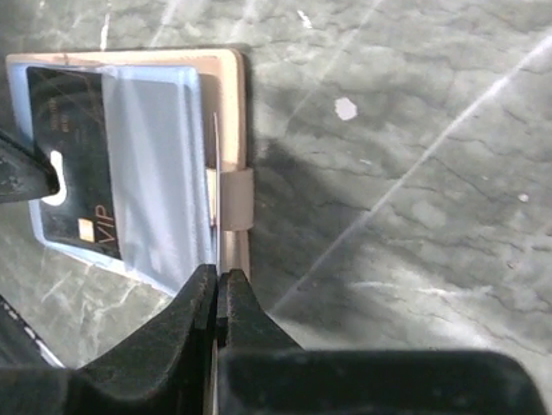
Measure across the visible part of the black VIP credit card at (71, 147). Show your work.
Actual size ≈ 8.5 cm
Endpoints: (63, 70), (82, 248)
Size in pixels = √((82 - 63)² + (248 - 70)²) = 179 px
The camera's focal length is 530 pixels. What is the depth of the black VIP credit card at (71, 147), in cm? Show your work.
Distance from the camera = focal length × actual size / size in pixels = 530 × 8.5 / 179 = 25.2 cm
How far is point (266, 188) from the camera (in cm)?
18.7
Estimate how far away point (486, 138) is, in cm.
13.5
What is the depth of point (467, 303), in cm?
15.0
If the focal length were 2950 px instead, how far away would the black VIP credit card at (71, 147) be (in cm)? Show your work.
Distance from the camera = focal length × actual size / size in pixels = 2950 × 8.5 / 179 = 140.1 cm
